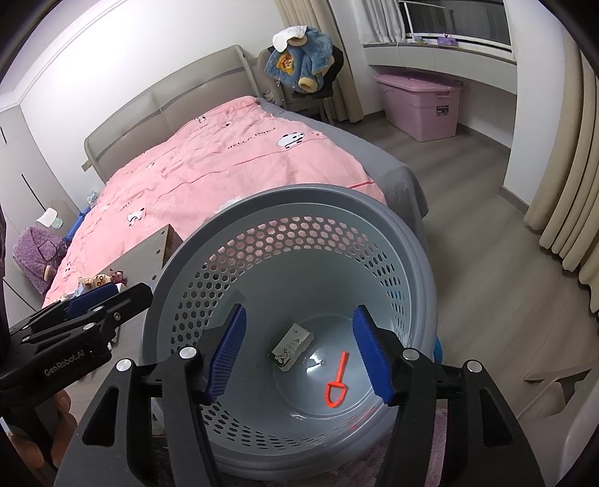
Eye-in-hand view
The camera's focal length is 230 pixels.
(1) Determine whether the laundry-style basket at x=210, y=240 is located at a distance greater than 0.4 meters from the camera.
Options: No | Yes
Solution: No
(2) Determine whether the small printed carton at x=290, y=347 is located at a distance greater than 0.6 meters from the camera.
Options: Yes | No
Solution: No
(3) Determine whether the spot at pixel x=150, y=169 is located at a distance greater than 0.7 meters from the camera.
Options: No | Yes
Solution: Yes
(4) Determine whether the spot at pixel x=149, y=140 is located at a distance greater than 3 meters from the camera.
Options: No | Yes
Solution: No
